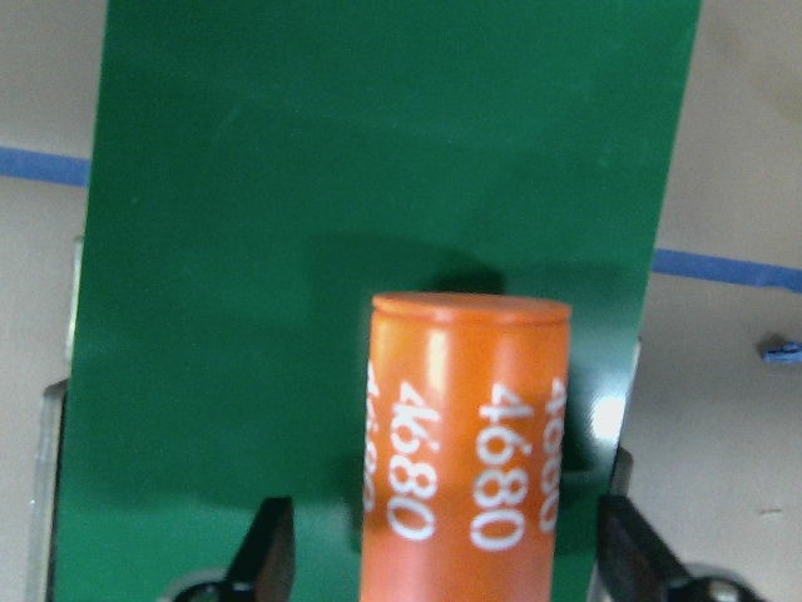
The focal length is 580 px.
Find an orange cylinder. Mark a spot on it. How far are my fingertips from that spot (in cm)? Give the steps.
Where the fingertips would meet: at (449, 511), depth ≈ 16.0 cm
Orange cylinder: at (469, 369), depth ≈ 12.1 cm
Forward = object depth - fingertip depth = 12.1 - 16.0 = -3.9 cm
Right of the fingertips ≈ 0.1 cm
Down from the fingertips ≈ -4.4 cm
Straight-line distance = √(forward² + right² + down²) = √((-3.9)² + 0.1² + (-4.4)²) = 5.9 cm
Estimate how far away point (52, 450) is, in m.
0.148
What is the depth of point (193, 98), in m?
0.142
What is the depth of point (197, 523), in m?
0.154
